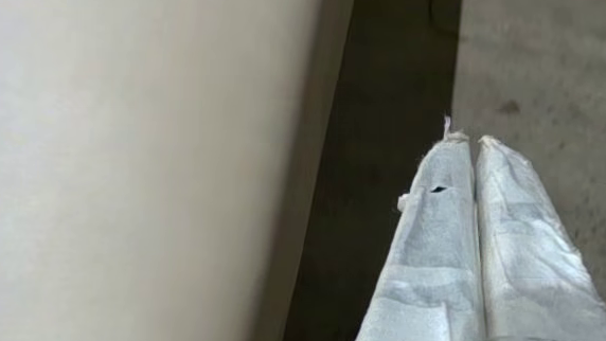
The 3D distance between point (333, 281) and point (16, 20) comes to 46.2 cm.
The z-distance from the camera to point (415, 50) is 84.0 cm.
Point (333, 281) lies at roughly 71.9 cm from the camera.
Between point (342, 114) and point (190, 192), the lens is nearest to point (190, 192).
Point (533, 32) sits 84.7 cm from the camera.
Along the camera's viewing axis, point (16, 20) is 32.6 cm out.
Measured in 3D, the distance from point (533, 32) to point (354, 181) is 31.2 cm.
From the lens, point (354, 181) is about 76.7 cm away.
